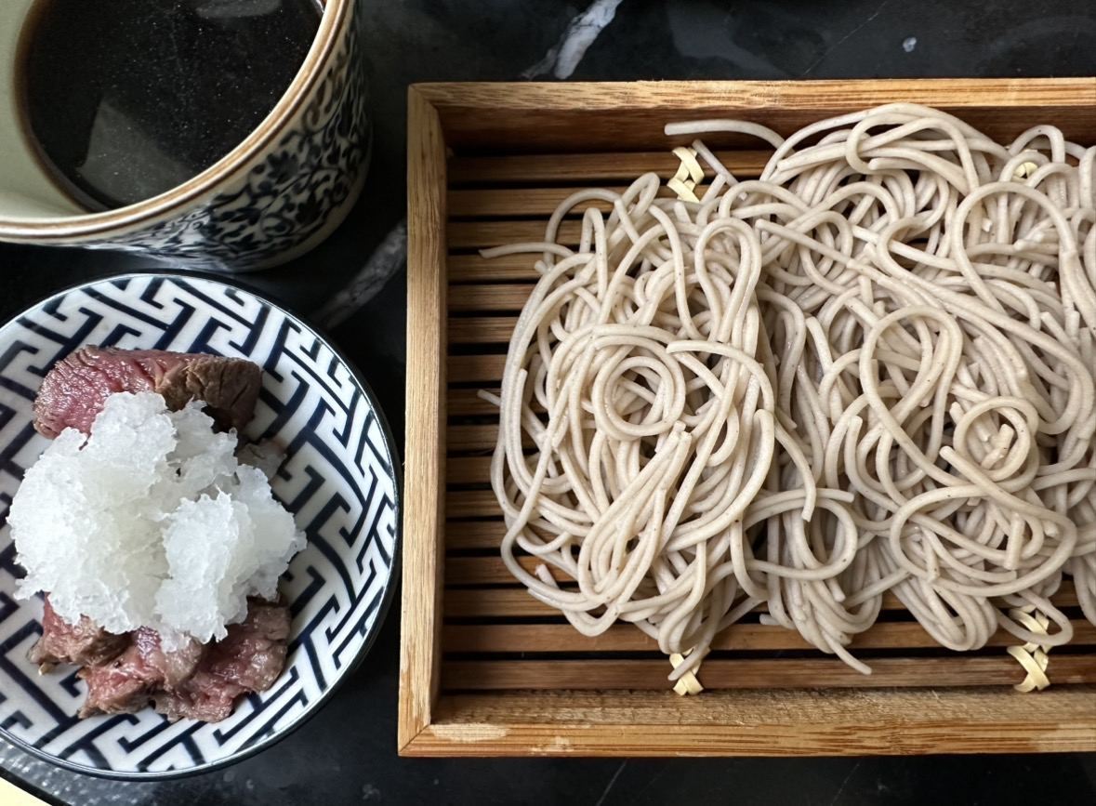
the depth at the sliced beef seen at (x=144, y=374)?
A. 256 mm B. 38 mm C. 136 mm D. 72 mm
A.

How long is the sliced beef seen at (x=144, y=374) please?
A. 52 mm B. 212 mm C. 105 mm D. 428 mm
A.

